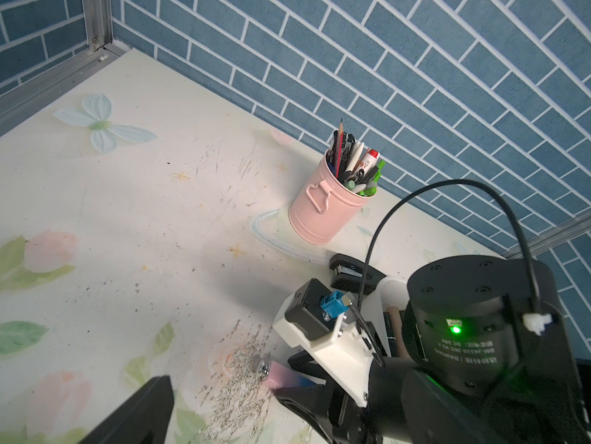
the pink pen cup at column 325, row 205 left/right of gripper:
right
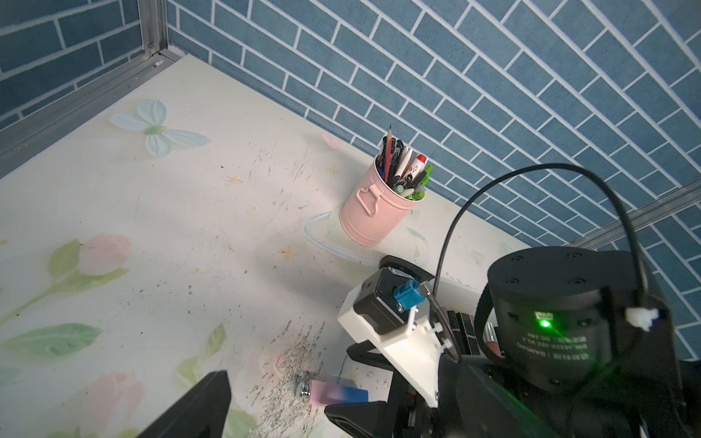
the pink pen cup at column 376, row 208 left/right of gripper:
right
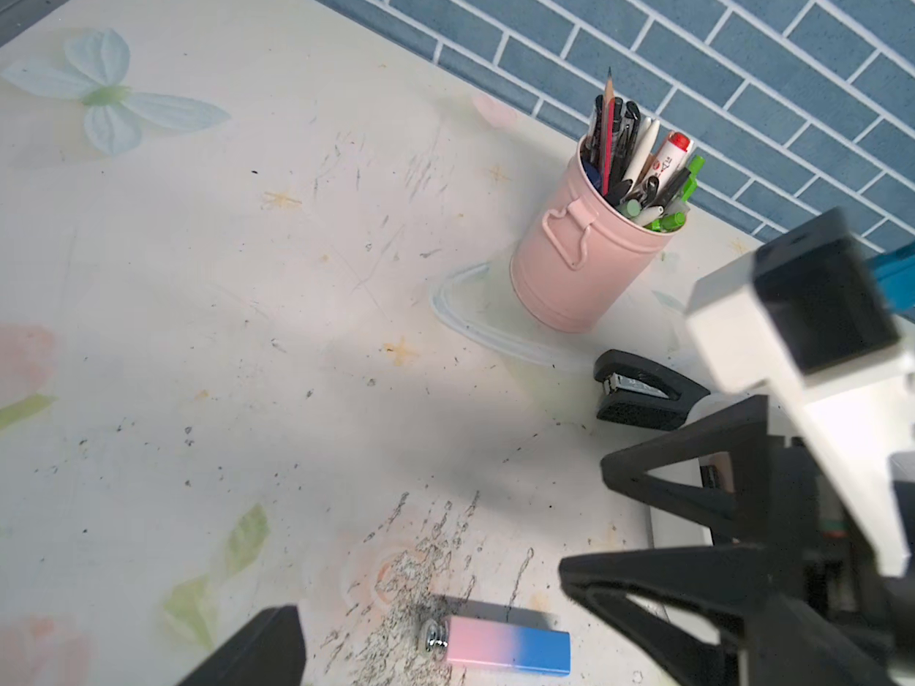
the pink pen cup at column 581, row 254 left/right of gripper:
right
